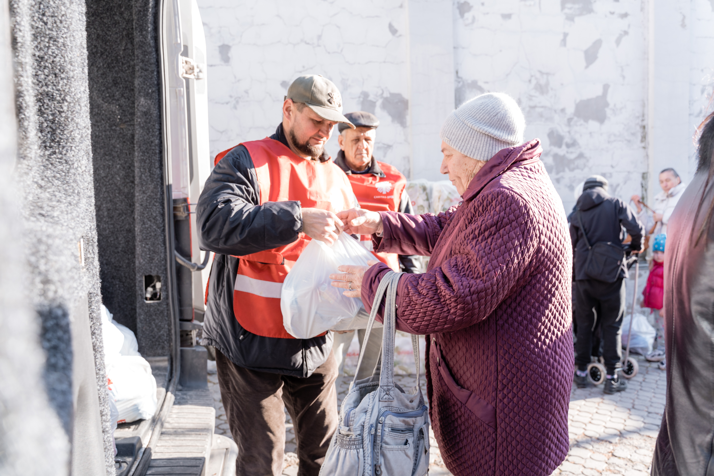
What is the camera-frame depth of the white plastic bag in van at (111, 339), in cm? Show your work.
Opposite edges: (101, 304), (107, 366)
Actual span parallel to the image plane: about 27.5 cm
Span in pixels = sqrt((107 - 101)^2 + (366 - 304)^2) = 62 px
Focal length: about 530 px
Depth = focal length * actual span / span in pixels = 530 * 27.5 / 62 = 235.1 cm
